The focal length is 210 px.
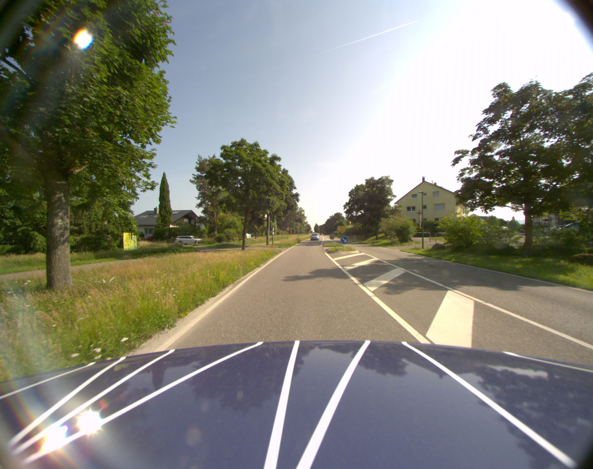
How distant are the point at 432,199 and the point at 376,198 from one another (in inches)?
779

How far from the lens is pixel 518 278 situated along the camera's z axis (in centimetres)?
726

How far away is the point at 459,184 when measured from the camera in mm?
11720

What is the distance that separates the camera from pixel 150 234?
44.6m

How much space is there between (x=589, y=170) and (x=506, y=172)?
2674 millimetres

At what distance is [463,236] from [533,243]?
124 inches

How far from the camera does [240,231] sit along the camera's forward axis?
134ft

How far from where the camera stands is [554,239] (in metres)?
10.4

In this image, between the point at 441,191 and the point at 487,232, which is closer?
the point at 487,232

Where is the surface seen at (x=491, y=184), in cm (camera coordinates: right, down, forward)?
(1077, -291, 1155)

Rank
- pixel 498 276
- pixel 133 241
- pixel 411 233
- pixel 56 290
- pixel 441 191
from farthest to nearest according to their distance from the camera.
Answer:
1. pixel 441 191
2. pixel 411 233
3. pixel 133 241
4. pixel 498 276
5. pixel 56 290

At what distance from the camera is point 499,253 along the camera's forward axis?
11576 mm

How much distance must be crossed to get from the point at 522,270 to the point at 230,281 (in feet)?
37.5

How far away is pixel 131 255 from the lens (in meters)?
14.2

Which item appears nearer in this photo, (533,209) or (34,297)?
(34,297)

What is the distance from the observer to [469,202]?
12.5m

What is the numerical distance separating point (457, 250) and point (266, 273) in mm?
13126

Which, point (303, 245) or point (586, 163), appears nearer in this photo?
point (586, 163)

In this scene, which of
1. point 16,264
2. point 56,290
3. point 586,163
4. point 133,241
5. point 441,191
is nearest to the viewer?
point 56,290

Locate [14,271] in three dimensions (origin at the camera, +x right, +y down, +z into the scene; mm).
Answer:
(-11988, 1482, 8832)

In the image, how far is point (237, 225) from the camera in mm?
35555

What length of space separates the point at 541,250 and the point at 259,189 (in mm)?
17287

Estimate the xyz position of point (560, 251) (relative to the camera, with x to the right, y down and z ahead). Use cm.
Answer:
(1287, 73, 1019)
